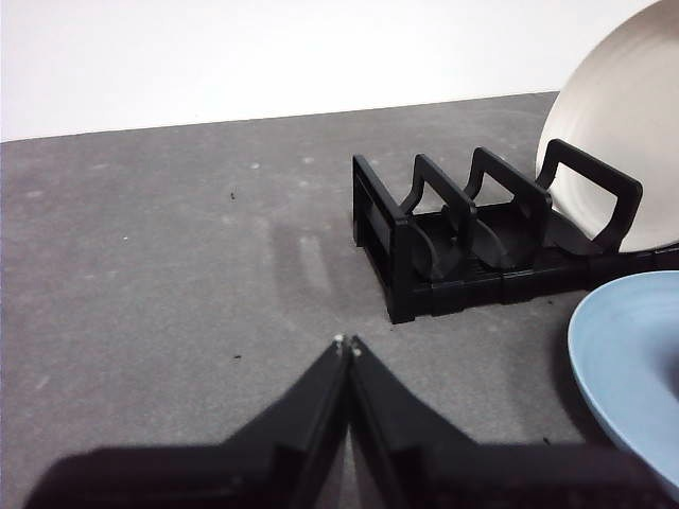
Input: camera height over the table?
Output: 21.2 cm.
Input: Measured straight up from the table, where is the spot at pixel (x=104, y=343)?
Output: 0.0 cm.
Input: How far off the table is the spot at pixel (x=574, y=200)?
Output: 2.7 cm.
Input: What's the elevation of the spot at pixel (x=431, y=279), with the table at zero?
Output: 2.5 cm.
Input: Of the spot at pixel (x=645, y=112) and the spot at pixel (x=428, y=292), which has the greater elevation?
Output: The spot at pixel (x=645, y=112).
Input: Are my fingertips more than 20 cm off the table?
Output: No.
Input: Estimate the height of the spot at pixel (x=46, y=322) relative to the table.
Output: 0.0 cm.
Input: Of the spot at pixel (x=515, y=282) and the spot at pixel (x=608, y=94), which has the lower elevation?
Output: The spot at pixel (x=515, y=282).
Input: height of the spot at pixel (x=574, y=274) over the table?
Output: 1.6 cm.
